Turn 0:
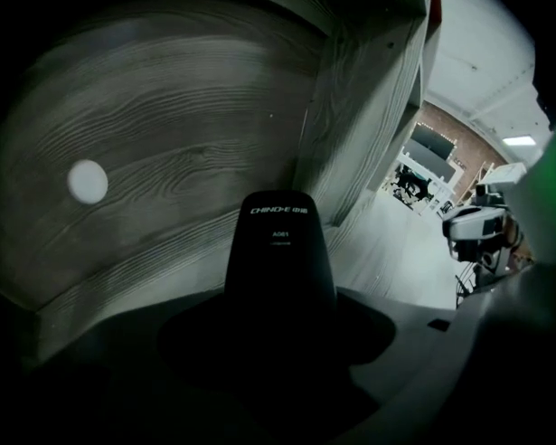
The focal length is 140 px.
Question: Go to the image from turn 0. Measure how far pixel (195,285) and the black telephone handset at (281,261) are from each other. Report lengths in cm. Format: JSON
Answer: {"estimate_cm": 11.3}

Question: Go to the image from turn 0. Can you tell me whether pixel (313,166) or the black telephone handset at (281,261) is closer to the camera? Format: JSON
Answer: {"estimate": "black telephone handset at (281,261)"}

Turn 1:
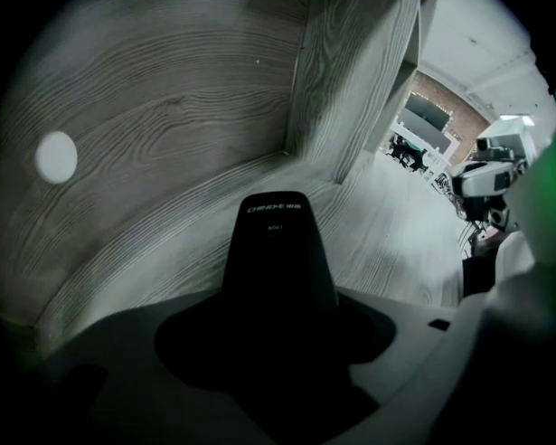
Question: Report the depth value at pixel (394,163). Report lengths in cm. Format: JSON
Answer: {"estimate_cm": 30.9}

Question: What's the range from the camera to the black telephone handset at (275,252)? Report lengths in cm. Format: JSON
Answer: {"estimate_cm": 9.6}

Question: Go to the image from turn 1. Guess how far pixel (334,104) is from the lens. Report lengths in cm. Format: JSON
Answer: {"estimate_cm": 13.5}

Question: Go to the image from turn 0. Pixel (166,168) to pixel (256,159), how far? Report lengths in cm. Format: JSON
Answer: {"estimate_cm": 12.0}

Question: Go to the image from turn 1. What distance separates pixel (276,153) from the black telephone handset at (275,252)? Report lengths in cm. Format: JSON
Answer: {"estimate_cm": 20.0}

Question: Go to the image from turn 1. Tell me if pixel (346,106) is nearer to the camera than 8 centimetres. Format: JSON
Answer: {"estimate": false}

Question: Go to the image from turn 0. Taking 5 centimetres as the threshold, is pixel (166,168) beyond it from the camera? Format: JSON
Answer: {"estimate": true}

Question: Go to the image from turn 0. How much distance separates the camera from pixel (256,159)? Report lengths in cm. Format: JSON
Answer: {"estimate_cm": 19.2}

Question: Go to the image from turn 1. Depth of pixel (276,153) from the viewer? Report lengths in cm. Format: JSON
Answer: {"estimate_cm": 23.2}

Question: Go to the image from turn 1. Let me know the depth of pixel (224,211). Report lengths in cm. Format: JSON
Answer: {"estimate_cm": 14.9}

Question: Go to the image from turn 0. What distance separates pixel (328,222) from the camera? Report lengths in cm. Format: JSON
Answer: {"estimate_cm": 23.2}

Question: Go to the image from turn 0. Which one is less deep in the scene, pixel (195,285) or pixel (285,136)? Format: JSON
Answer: {"estimate": "pixel (195,285)"}

